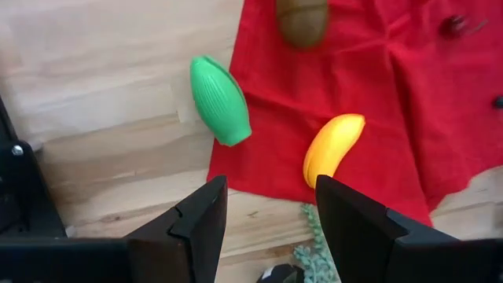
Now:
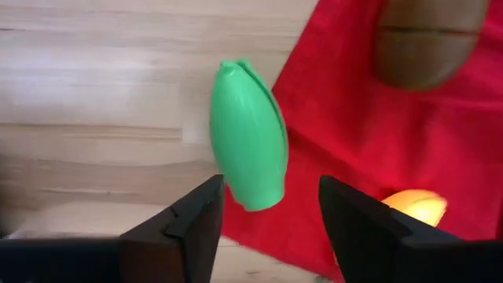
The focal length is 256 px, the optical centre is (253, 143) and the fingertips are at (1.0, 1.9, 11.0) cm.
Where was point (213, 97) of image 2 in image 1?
[192, 84]
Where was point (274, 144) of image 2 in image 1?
[236, 101]
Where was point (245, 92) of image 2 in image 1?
[210, 73]
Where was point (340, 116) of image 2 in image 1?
[276, 77]
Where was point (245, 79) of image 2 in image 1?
[208, 65]
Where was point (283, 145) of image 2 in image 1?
[242, 101]
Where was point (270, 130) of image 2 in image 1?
[232, 93]
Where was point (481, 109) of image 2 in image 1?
[357, 50]
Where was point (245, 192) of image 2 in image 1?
[225, 135]
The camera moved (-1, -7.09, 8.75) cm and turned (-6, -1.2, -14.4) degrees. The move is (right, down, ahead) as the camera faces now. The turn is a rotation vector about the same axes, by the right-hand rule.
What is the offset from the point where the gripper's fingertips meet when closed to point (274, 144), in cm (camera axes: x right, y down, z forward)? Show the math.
In image 1: (236, 101)
Lens distortion: small
Without the rotation = (236, 101) rotated by (6, 1.2, 14.4) degrees = (256, 71)
Disparity in y = 71 − 144 = -73 px
Pixels from centre = 71 − 143 = -72 px
Depth = (focal length × move down − pixels from centre × move ahead) / disparity = (256 × (-7.09) − (-72) × 8.75) / (-73) = (-1815.04 − (-630)) / (-73) = -1185.04 / (-73) = 16.2 cm
Right of the camera = (x − centre x) × depth / focal length = (274 − 253) × 16.2 / 256 = 1.3 cm
Down from the camera = (y − centre y) × depth / focal length = (144 − 143) × 16.2 / 256 = 0.1 cm
From the fingertips = (right, down, depth) − fingertips = (1.3, 0.1, 16.2) − (1.0, 1.9, 11.0) = (0.3, -1.8, 5.2) cm
Between the fingers? no
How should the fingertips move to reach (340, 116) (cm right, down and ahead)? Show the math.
In image 1: (276, 77)
Lens distortion: small
Without the rotation = (276, 77) rotated by (6, 1.2, 14.4) degrees = (302, 56)
Disparity in y = 56 − 116 = -60 px
Pixels from centre = 56 − 143 = -87 px
Depth = (focal length × move down − pixels from centre × move ahead) / disparity = (256 × (-7.09) − (-87) × 8.75) / (-60) = (-1815.04 − (-761.25)) / (-60) = -1053.79 / (-60) = 17.6 cm
Right of the camera = (x − centre x) × depth / focal length = (340 − 253) × 17.6 / 256 = 6.0 cm
Down from the camera = (y − centre y) × depth / focal length = (116 − 143) × 17.6 / 256 = -1.9 cm
From the fingertips = (right, down, depth) − fingertips = (6.0, -1.9, 17.6) − (1.0, 1.9, 11.0) = (5.0, -3.8, 6.6) cm
Between the fingers? no
